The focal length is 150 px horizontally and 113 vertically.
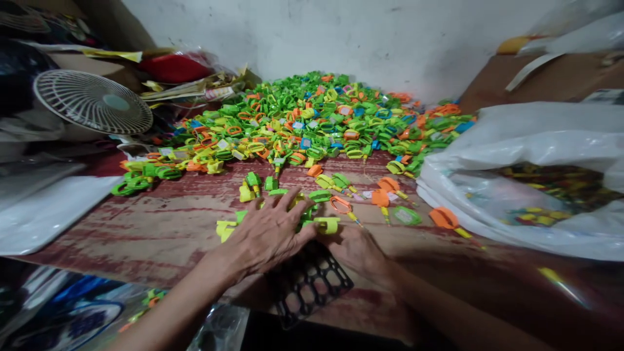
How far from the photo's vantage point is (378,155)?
0.574 meters

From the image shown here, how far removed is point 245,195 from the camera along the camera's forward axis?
0.377 meters

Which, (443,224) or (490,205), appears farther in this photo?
(490,205)

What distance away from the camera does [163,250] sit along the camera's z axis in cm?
31.2

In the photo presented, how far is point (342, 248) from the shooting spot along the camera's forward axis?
242 millimetres

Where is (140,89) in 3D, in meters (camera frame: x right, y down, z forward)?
(-0.775, -0.532, 0.709)

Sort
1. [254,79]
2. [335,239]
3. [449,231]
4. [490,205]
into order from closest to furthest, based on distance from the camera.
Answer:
[335,239], [449,231], [490,205], [254,79]

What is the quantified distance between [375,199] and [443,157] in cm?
21.5

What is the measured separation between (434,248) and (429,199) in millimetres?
144

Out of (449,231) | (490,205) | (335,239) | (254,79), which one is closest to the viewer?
(335,239)

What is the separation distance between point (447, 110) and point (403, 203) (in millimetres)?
942

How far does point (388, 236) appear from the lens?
12.59 inches

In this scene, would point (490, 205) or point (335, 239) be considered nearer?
point (335, 239)

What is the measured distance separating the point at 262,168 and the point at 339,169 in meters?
0.262

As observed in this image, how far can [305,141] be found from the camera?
55.2cm

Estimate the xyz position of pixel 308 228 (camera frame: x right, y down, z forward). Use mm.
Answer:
(1, 90, 200)

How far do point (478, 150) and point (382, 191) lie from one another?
247mm

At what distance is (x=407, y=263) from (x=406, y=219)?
0.108m

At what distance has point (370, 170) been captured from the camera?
504mm

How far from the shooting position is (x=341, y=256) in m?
0.233

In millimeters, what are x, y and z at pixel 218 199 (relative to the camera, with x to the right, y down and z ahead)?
(-240, 85, 413)

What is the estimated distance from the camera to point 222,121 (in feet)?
2.345

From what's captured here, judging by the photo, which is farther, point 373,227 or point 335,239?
point 373,227
